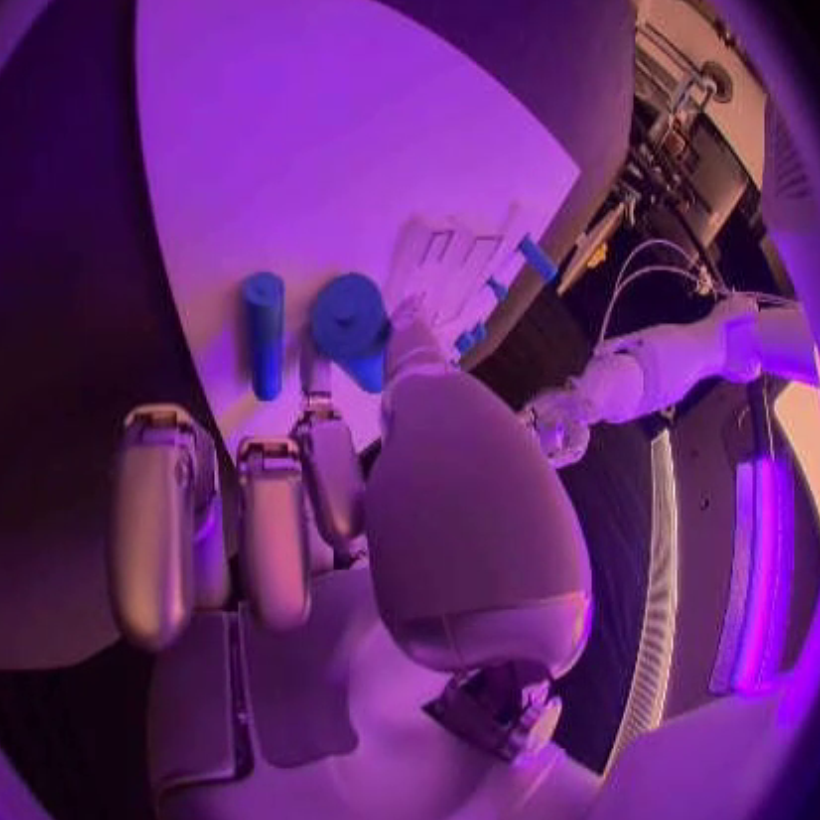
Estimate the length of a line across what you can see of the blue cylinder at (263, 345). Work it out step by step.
Physical size ~ 4.8 cm
Opposite edges: (263, 273), (263, 400)
Size in pixels = 400 - 273 = 127 px
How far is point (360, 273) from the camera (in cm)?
12.6
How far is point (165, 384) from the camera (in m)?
0.090
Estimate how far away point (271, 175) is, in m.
0.065
